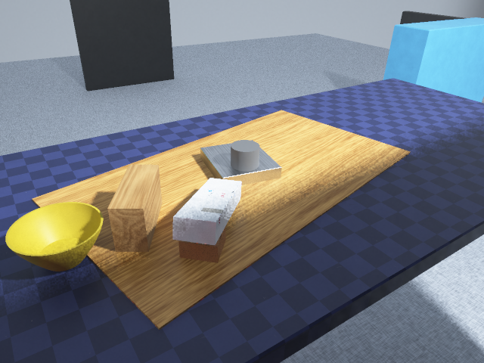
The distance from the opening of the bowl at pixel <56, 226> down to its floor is 3.3 cm.
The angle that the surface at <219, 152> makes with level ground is 0 deg.
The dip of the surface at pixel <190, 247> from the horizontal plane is 89 deg.
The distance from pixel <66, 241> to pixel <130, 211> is 8.6 cm.
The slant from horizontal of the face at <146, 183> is 0 deg.
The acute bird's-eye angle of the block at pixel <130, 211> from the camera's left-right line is 88 deg.
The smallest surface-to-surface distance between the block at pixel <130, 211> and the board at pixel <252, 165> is 8.5 cm.
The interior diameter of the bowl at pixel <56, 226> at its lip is 8.3 cm.
